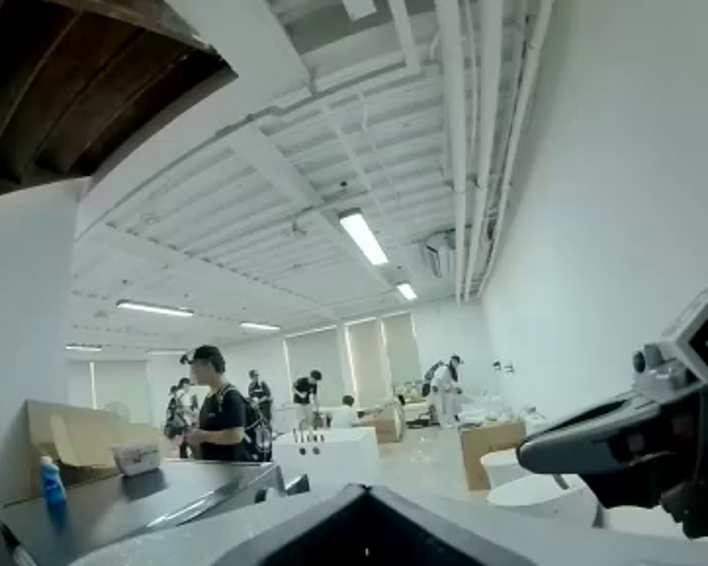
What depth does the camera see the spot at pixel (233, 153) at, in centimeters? 194.3 centimeters.
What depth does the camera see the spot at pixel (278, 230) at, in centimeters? 298.5 centimeters.
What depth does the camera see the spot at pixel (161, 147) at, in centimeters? 144.7 centimeters.
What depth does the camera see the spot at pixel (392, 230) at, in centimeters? 338.2 centimeters.
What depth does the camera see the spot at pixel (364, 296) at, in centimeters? 529.2 centimeters.
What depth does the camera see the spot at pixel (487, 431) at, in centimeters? 244.5 centimeters.
